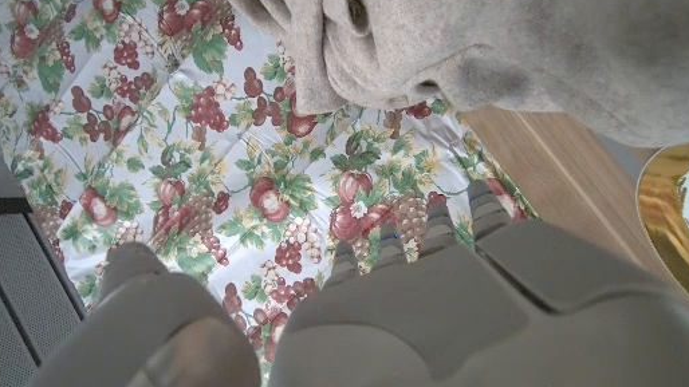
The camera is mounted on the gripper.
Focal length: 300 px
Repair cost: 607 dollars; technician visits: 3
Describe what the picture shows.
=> A grey robotic gripper reaches over a white cloth printed with fruit and leaves, with a beige-grey fabric bunched above it and a shiny gold object at the right edge on a wooden surface.
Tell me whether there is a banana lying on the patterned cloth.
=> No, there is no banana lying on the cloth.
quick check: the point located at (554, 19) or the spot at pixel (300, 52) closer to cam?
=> the point located at (554, 19)
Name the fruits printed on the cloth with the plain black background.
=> The cloth's background is white, not black, and it is printed with fruits such as grapes.
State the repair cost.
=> 607 dollars
